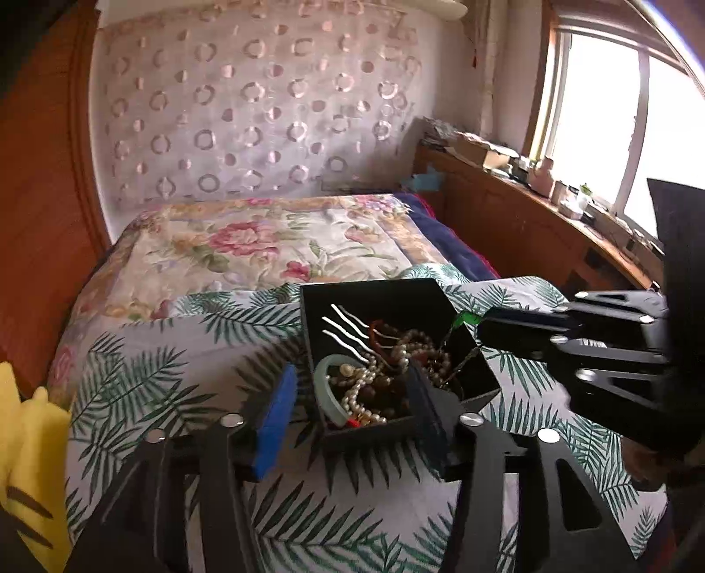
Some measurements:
[request] How far away does the floral quilt near (264, 246) sit from the point where this was shot? No need to be exact.
[reply] In this image, the depth of the floral quilt near (264, 246) is roughly 88 centimeters.
[request] distance from camera to the green pendant near (466, 318)? No need to be exact.
[reply] The depth of the green pendant near (466, 318) is 16 centimeters.
[request] What is the depth value of the cluttered wooden ledge near (550, 198)? No need to be exact.
[reply] From where the picture was taken, the cluttered wooden ledge near (550, 198) is about 119 centimeters away.
